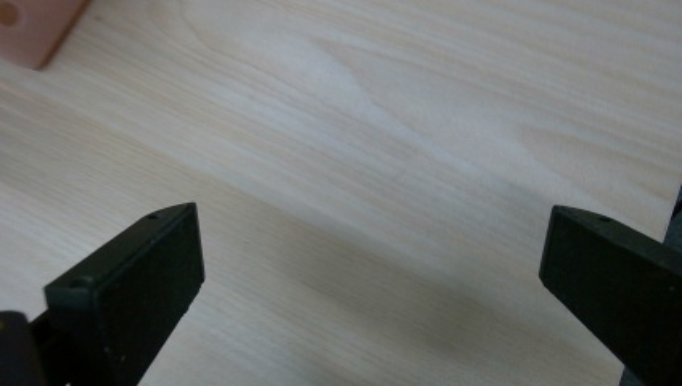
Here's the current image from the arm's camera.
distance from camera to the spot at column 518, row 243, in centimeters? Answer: ~12.3 centimeters.
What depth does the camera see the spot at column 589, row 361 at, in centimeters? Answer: ~11.4 centimeters.
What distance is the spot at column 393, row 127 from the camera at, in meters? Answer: ~0.134 meters.
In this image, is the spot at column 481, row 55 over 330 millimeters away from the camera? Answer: No.
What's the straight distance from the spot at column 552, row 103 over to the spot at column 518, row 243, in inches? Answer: ~2.2 inches.
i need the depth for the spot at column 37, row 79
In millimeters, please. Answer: ~150 millimeters.
